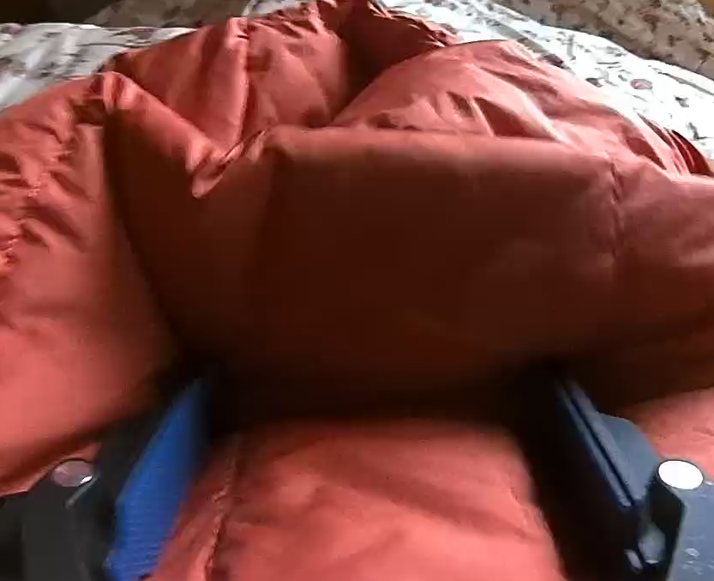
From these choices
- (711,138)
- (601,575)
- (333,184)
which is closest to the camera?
(601,575)

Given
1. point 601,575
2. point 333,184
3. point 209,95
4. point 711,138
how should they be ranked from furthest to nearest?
point 711,138 > point 209,95 > point 333,184 > point 601,575

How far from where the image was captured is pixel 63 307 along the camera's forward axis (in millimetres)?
98

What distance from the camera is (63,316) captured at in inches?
3.84

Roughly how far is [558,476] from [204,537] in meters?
0.06

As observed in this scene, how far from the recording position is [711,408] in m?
0.10

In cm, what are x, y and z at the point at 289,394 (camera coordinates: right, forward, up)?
(-1.4, 11.0, -2.2)

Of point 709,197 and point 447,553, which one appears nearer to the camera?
point 447,553

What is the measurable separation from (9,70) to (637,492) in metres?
0.31

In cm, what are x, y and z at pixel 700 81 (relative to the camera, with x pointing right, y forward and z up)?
(37.5, 44.9, 21.8)

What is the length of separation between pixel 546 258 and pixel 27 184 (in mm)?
113

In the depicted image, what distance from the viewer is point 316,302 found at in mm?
102

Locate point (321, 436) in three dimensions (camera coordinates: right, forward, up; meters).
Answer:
(-0.007, 0.100, -0.029)

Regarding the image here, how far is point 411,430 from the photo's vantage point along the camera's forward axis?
98 millimetres

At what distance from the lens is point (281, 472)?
9.2cm

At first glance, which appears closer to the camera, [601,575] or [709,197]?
[601,575]

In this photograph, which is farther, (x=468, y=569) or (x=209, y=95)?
(x=209, y=95)

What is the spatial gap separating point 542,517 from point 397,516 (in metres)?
0.03

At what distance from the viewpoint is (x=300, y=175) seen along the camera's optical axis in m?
0.10

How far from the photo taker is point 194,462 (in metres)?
0.10

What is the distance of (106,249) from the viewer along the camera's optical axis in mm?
106

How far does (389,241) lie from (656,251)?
5.6cm
